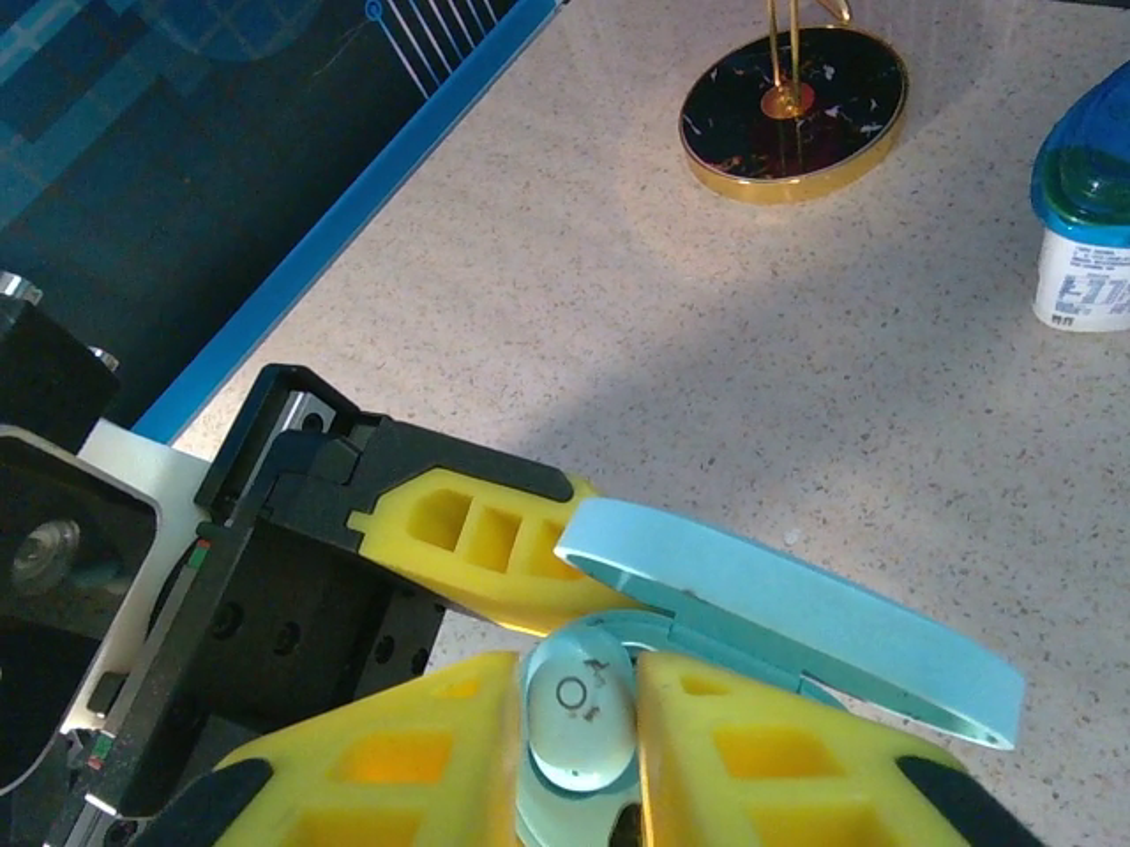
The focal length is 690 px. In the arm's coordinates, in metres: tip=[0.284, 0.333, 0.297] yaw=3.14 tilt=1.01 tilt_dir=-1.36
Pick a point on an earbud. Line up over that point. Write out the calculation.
Earbud: at (576, 713)
Where the gripper would land: (599, 697)
Error right in the picture: about -0.003 m
Error up in the picture: about -0.002 m
Picture right, in the arm's axes = (cos(yaw), sin(yaw)) = (cos(3.14), sin(3.14)) = (-1.000, 0.002)
Picture up, in the arm's axes = (-sin(yaw), cos(yaw)) = (-0.002, -1.000)
Move = error right * picture right + error up * picture up = -0.003 * (-1.000, 0.002) + (-0.002) * (-0.002, -1.000) = (0.003, 0.002) m
New position = tip + move = (0.284, 0.333) + (0.003, 0.002) = (0.287, 0.335) m
Distance to move = sqrt(0.003^2 + 0.002^2) = 0.004 m
Lined up before the move (within 0.02 m)? 0.004 < 0.02, so yes
